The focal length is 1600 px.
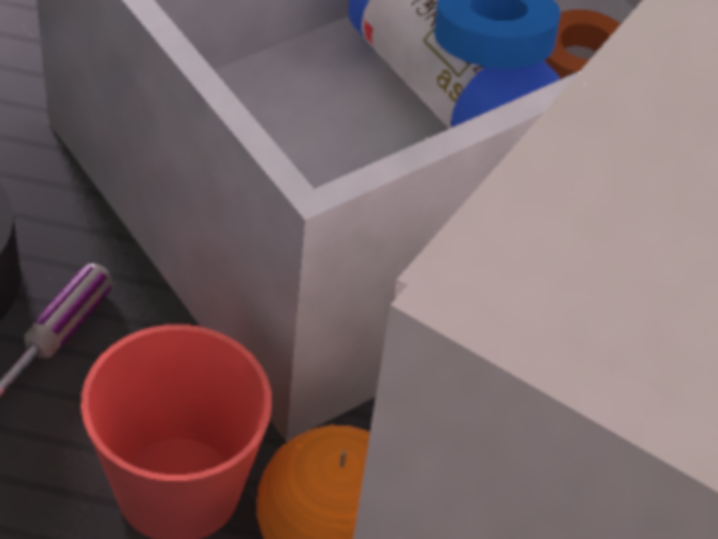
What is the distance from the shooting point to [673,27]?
49.6 cm

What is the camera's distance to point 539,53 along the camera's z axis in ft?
2.878

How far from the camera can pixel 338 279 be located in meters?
0.726

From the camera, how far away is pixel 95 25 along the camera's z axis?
0.800 m

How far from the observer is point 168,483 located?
69.9 centimetres
